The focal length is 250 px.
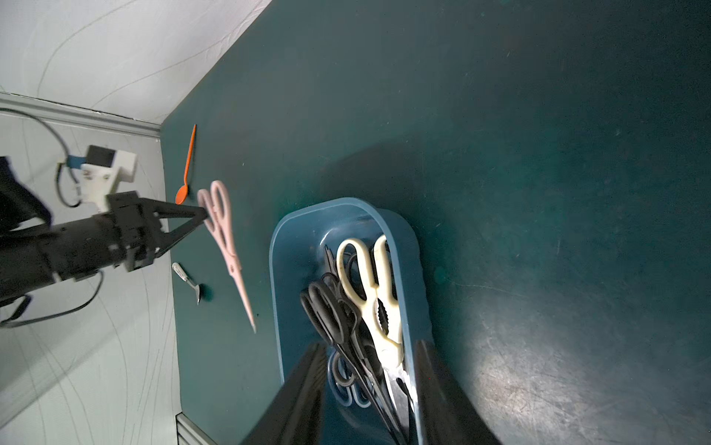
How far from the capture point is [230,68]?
1.502ft

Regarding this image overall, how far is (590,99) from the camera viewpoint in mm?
169

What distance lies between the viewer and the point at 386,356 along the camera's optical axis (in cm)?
24.3

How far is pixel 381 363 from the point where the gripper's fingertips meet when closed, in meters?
0.18

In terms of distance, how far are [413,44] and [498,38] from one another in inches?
3.05

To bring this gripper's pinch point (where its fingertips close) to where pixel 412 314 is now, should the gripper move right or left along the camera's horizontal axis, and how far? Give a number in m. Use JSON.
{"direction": "right", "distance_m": 0.041}

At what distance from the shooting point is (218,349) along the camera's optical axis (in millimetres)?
503

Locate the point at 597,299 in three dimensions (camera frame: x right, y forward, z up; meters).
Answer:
(0.162, 0.169, -0.051)

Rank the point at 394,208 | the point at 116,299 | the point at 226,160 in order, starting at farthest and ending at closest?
the point at 116,299
the point at 226,160
the point at 394,208

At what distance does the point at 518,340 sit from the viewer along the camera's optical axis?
0.645 feet

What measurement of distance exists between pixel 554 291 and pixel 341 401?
24.7cm

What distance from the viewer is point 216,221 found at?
36.1 centimetres

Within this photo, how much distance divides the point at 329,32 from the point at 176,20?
0.952ft

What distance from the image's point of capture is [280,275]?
0.28 meters

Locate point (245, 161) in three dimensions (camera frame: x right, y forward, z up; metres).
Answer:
(-0.194, 0.427, 0.091)

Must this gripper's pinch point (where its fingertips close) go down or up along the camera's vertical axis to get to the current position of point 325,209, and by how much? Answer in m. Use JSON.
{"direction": "up", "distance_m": 0.059}

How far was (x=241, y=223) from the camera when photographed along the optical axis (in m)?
0.44

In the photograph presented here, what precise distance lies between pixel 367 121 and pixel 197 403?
69.1 cm

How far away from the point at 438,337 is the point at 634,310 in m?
0.14

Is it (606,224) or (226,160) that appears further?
(226,160)

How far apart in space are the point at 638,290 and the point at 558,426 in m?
0.11

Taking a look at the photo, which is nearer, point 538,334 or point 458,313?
point 538,334

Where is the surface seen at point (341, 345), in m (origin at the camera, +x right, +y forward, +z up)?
(-0.018, 0.264, -0.124)

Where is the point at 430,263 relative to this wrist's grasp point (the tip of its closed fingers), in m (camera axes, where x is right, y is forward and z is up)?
(0.068, 0.142, 0.011)

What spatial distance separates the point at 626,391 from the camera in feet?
0.53

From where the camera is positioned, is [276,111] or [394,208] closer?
[394,208]

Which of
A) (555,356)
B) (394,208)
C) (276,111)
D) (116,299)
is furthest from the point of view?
(116,299)
